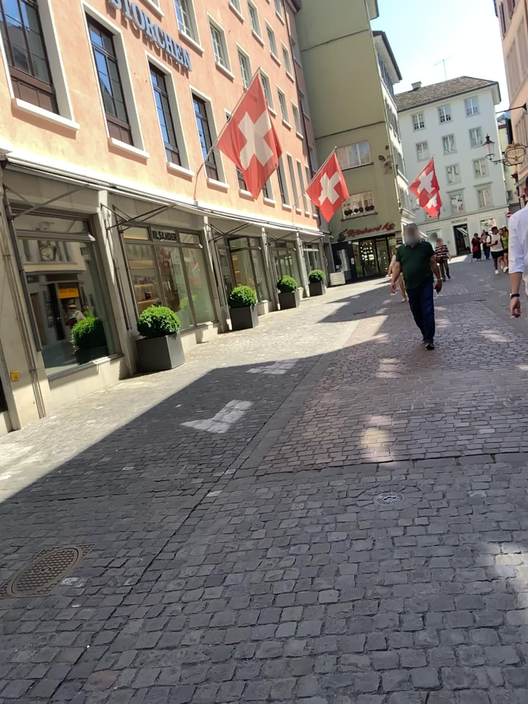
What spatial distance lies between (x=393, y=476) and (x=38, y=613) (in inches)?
81.2

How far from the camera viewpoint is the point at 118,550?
325cm

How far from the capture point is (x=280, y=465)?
13.7ft

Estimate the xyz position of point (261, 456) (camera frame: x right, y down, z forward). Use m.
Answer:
(-0.03, 0.80, 4.44)

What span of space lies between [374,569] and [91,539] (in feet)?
5.78

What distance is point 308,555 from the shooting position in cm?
278

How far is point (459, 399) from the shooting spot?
191 inches

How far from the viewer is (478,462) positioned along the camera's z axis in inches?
139

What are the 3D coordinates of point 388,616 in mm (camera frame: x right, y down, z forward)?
(456, 989, 2188)

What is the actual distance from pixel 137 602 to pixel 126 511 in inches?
45.7

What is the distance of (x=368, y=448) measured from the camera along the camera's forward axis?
4160 millimetres

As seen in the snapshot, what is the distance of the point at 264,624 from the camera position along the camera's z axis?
230 centimetres

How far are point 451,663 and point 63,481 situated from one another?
347 cm

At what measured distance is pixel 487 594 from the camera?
2.22m

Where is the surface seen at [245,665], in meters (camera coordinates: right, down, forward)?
(-0.07, 1.12, 2.08)

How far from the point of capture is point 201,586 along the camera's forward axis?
8.85 feet
